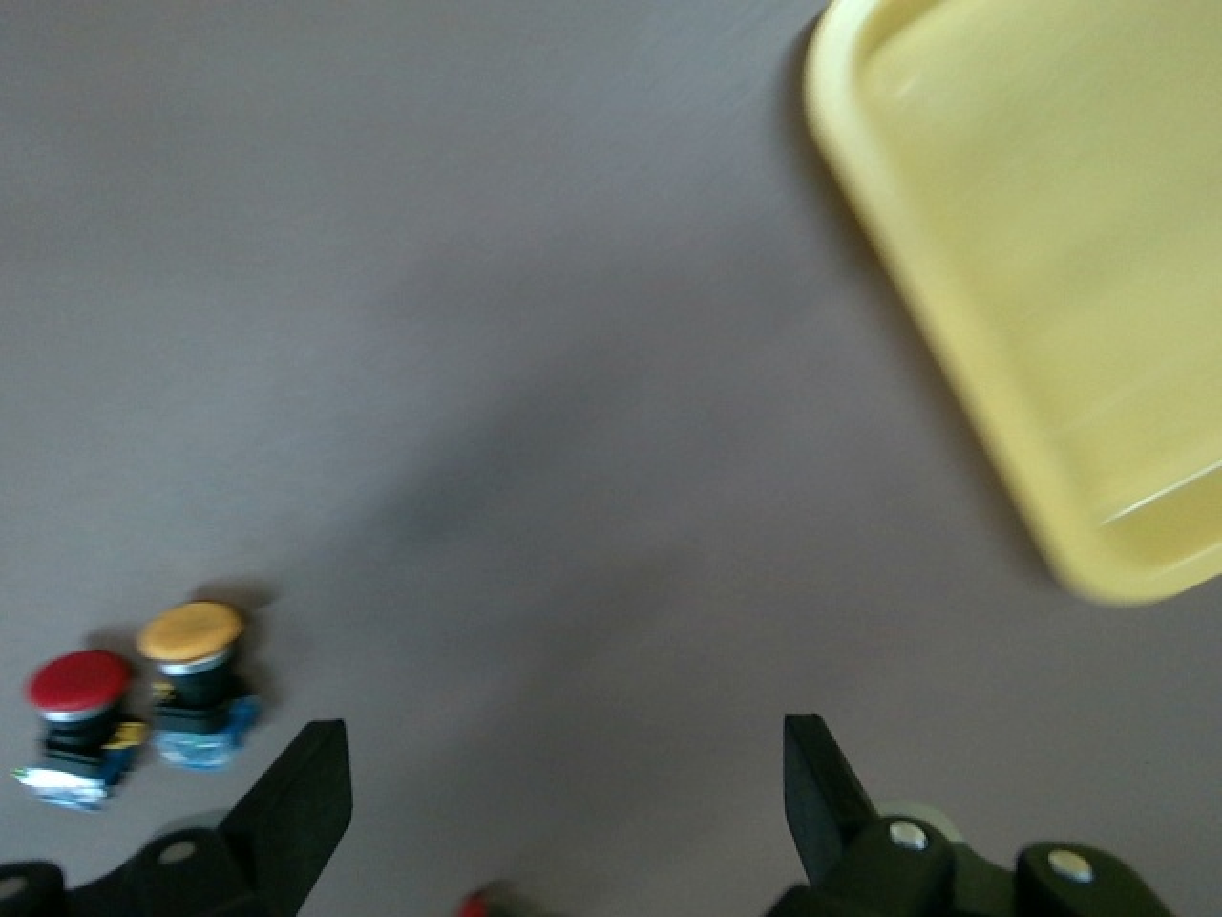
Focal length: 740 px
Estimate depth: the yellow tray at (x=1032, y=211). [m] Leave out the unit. 0.273
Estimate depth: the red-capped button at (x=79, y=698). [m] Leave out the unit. 0.347
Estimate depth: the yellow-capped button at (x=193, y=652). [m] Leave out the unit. 0.334
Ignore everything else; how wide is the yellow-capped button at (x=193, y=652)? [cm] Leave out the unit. 2.7
